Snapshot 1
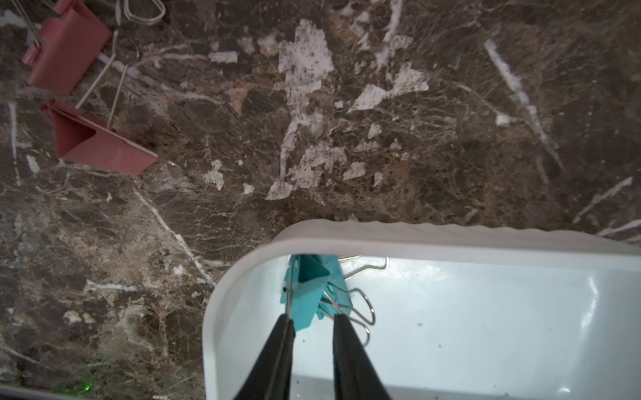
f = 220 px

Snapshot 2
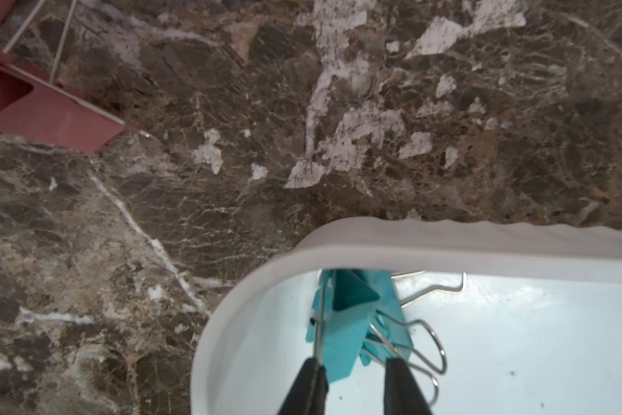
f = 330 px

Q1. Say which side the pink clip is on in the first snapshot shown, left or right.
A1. left

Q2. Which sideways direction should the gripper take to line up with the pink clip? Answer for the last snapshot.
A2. left

